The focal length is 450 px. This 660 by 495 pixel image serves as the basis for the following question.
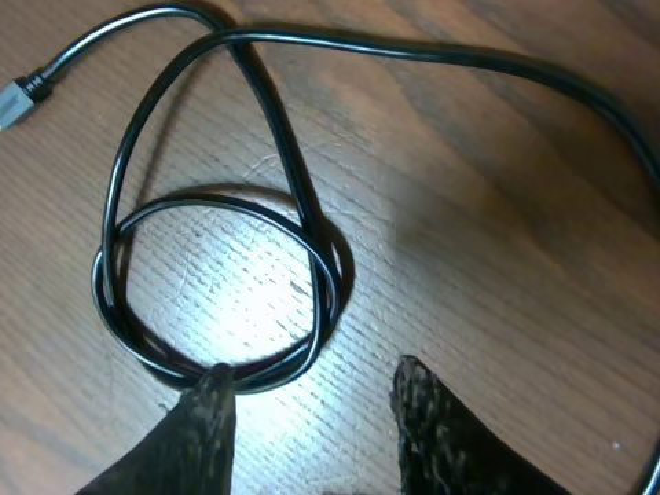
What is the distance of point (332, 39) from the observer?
127 mm

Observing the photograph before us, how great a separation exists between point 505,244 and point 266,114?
8.1 cm

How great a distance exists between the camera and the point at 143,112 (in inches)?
5.72

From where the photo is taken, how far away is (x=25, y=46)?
0.159m

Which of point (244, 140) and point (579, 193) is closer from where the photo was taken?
point (579, 193)

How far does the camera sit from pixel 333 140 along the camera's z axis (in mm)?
136

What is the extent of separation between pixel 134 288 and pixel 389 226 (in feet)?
0.335

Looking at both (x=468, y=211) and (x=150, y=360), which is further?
(x=150, y=360)

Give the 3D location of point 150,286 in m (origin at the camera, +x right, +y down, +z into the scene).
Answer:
(-0.069, 0.015, 0.167)

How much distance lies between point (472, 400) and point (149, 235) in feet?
0.410

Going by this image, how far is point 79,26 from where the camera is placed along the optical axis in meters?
0.151

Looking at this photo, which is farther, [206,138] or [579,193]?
[206,138]

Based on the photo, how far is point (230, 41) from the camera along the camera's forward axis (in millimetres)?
133

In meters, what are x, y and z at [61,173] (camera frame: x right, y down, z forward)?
(-0.105, -0.029, 0.167)

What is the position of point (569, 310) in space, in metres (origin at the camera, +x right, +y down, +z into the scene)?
(0.067, 0.018, 0.129)

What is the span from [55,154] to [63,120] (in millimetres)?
14

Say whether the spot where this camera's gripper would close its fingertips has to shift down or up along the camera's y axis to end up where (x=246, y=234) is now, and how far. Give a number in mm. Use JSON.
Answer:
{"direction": "up", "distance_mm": 39}

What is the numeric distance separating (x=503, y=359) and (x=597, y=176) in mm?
58

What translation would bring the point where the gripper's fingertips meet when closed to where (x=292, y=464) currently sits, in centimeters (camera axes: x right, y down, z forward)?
(-0.9, 4.7, 7.3)

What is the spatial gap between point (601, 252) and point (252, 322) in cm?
11.0

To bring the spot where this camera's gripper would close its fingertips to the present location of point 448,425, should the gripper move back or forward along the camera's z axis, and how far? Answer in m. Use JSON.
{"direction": "back", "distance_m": 0.024}

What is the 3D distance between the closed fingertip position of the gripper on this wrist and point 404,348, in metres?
0.058

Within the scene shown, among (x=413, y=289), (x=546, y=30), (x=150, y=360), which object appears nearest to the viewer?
(x=546, y=30)

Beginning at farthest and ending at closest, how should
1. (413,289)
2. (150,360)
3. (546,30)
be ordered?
(150,360) > (413,289) > (546,30)

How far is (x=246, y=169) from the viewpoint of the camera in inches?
5.75

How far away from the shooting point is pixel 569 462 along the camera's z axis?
139 millimetres

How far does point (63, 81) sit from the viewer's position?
15.8 centimetres
